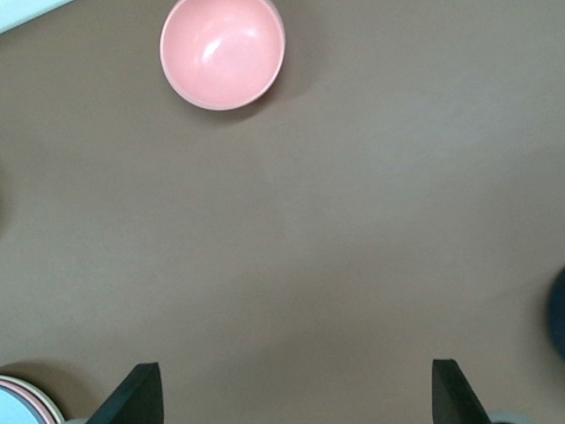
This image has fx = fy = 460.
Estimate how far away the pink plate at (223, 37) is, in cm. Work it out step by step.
Real span ≈ 14.0 cm
Edge pixels: (160, 45), (284, 45)
Span in pixels = 284 - 160 = 124 px
Distance from the camera = focal length * real span / span in pixels = 460 * 14.0 / 124 = 51.9 cm
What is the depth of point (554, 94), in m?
0.50
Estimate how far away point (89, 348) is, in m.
0.56
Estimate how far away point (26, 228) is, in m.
0.57
